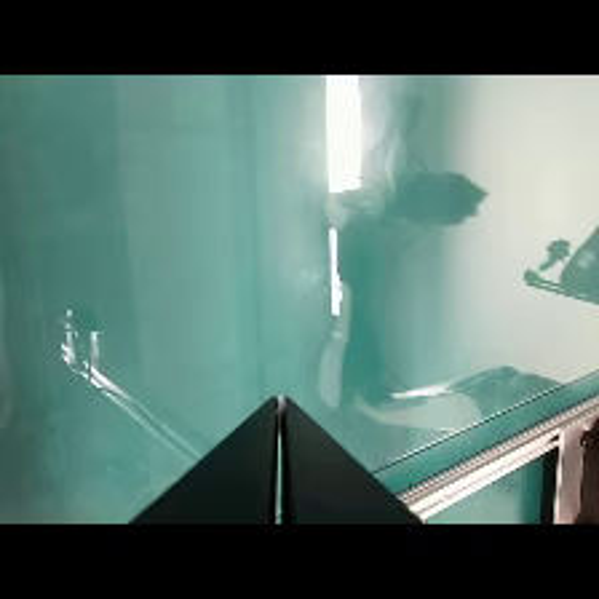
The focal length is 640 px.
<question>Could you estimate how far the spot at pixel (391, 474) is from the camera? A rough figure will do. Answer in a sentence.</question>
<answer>As far as I can tell, the spot at pixel (391, 474) is 49cm from the camera.</answer>
